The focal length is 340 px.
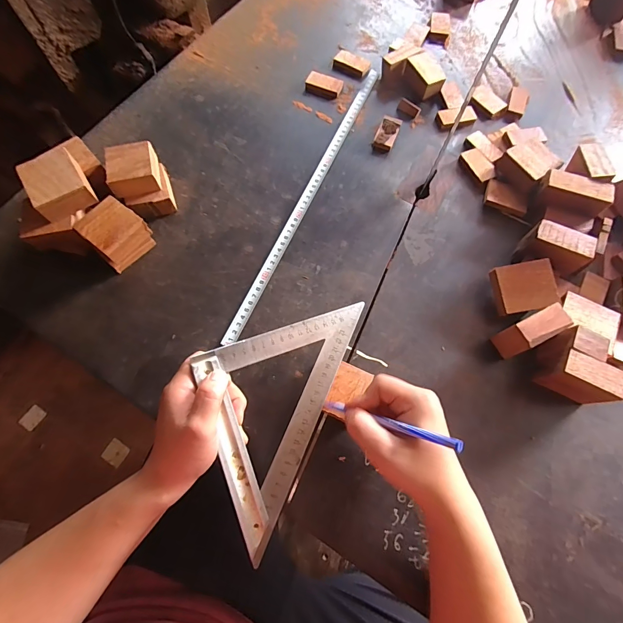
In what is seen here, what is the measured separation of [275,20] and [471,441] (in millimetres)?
716

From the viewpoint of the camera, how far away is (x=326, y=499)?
0.35 m

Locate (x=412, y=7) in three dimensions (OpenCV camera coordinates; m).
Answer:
(0.183, -0.549, 0.621)

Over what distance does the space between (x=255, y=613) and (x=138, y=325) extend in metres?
0.36

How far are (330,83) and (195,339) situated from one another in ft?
1.45

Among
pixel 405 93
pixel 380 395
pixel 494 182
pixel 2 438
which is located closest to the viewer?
pixel 380 395

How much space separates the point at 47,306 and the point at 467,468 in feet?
1.69

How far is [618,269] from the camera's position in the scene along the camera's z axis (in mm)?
428

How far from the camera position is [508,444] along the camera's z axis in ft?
1.21

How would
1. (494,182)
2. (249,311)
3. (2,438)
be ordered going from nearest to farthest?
(249,311) → (494,182) → (2,438)

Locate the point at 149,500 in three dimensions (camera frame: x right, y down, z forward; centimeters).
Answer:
(-13.8, 16.1, 29.2)

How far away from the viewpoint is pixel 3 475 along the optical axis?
1.12 metres

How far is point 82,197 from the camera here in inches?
14.82

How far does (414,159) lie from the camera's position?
0.50m

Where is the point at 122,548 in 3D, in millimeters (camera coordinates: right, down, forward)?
(-165, 207, 300)

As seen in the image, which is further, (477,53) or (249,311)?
(477,53)

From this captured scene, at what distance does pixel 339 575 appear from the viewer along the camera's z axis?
1.799 ft

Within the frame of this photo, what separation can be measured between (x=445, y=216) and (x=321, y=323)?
24.3 centimetres

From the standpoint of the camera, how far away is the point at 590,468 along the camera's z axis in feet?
1.19

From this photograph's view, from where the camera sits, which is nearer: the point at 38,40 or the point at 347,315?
the point at 347,315

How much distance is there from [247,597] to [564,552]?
34.6 cm

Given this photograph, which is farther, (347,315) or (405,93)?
(405,93)

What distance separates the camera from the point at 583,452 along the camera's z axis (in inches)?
14.45
